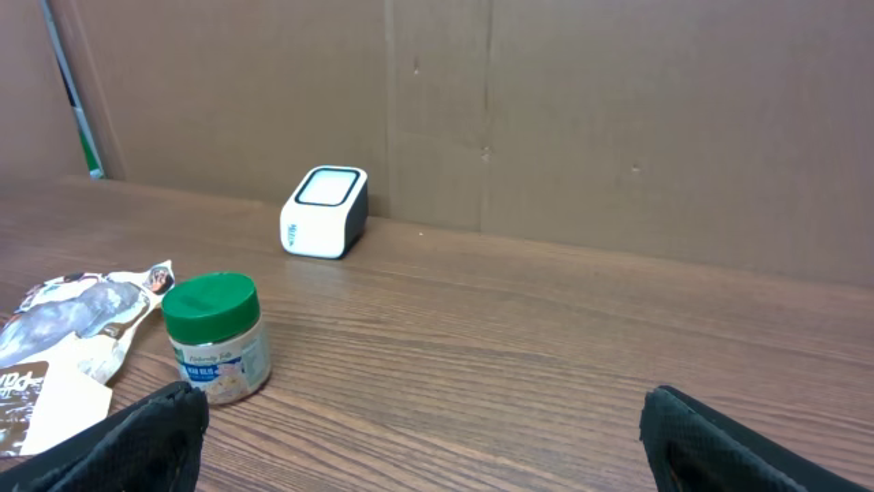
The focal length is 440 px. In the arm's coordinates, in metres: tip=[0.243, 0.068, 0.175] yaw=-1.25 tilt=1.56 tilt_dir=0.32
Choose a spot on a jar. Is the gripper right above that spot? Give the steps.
Jar: pixel (216, 330)
Going straight down, the gripper lands: below the picture
Error right in the picture ~ -0.154 m
Error up in the picture ~ 0.182 m
Picture right, in the arm's axes = (cos(yaw), sin(yaw)) = (cos(-1.25), sin(-1.25)) = (0.315, -0.949)
Picture up, in the arm's axes = (-sin(yaw), cos(yaw)) = (0.949, 0.315)
Move = error right * picture right + error up * picture up = -0.154 * (0.315, -0.949) + 0.182 * (0.949, 0.315) = (0.124, 0.203) m
New position = tip + move = (0.243, 0.068) + (0.124, 0.203) = (0.367, 0.271) m
Length of the move = sqrt(0.124**2 + 0.203**2) = 0.238 m
Lined up (within 0.02 m)? 0.238 >= 0.02, so no
